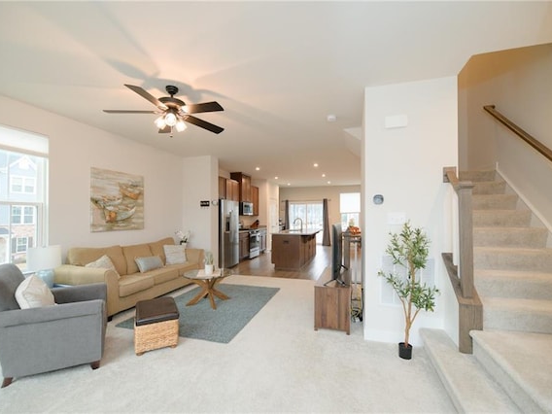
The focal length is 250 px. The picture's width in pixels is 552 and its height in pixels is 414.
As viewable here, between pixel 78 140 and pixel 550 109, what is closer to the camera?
pixel 550 109

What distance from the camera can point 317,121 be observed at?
376 cm

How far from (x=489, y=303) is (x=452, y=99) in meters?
1.98

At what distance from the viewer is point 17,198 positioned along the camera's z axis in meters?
3.10

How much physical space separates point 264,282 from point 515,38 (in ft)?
15.9

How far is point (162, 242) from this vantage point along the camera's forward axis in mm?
4992

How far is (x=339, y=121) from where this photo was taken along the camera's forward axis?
3773mm

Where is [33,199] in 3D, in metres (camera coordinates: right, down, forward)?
(-3.17, -0.09, 3.25)

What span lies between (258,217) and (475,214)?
282 inches

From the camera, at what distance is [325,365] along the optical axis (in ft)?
7.46

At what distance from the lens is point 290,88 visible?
277 cm

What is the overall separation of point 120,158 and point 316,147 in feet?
12.0

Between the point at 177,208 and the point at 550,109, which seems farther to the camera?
the point at 177,208

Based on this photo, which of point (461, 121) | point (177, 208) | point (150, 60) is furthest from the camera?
point (177, 208)

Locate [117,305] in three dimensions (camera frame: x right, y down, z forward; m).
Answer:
(-2.07, 1.28, 3.24)

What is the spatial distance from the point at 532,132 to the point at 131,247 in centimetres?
589

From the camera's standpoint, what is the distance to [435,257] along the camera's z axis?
259 cm

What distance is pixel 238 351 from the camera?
8.25 ft

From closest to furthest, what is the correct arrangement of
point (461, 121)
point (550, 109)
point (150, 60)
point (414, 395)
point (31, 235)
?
1. point (414, 395)
2. point (150, 60)
3. point (550, 109)
4. point (31, 235)
5. point (461, 121)

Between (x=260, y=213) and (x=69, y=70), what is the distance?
7.51 meters

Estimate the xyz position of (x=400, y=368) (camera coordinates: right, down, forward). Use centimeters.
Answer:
(111, 144, 223)

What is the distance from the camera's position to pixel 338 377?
2.11m

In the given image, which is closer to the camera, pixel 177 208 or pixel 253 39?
pixel 253 39
